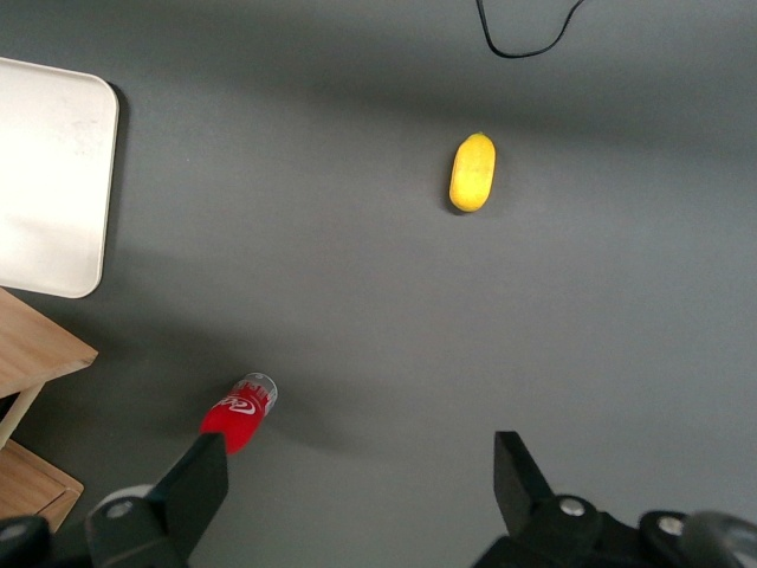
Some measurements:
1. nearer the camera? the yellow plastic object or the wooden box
the wooden box
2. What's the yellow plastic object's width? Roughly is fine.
4cm
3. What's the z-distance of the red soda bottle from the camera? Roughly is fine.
47cm
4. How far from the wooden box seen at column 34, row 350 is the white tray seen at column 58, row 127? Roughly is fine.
32cm
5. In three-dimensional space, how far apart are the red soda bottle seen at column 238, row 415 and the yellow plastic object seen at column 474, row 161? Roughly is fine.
37cm
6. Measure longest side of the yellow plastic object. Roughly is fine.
9cm
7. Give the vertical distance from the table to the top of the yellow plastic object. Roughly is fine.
5cm
